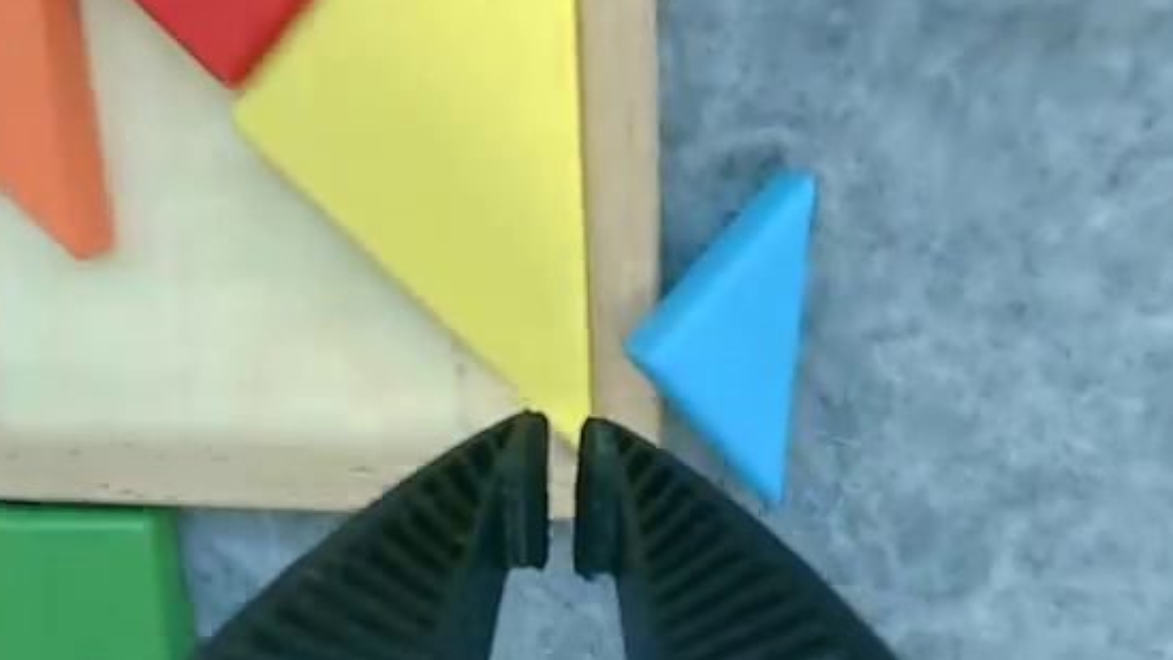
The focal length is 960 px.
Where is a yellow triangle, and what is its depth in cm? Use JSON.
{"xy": [413, 101], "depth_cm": 12.9}
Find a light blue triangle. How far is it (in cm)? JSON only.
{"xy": [718, 347], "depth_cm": 12.6}
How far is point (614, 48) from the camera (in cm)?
12.5
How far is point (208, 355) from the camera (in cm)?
14.9
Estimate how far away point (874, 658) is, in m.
0.084
